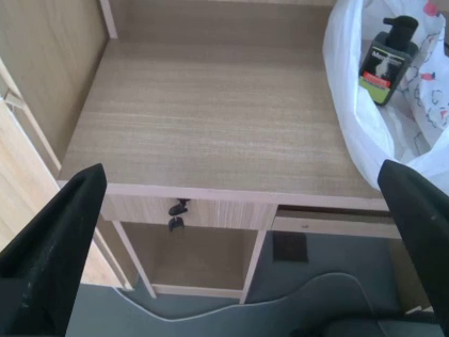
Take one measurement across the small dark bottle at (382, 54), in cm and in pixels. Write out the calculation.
Real span ≈ 6.1 cm
Opposite edges: (369, 48), (407, 67)
Span in the image = √((407 − 369)² + (67 − 48)²) = 42 px
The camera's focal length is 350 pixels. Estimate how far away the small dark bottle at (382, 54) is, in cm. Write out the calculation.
Depth = focal length × real span / span in the image = 350 × 6.1 / 42 = 50.8 cm
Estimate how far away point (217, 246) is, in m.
1.078
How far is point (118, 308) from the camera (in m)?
1.097
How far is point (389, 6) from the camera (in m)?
0.558
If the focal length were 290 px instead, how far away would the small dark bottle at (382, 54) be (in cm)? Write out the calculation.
Depth = focal length × real span / span in the image = 290 × 6.1 / 42 = 42.1 cm
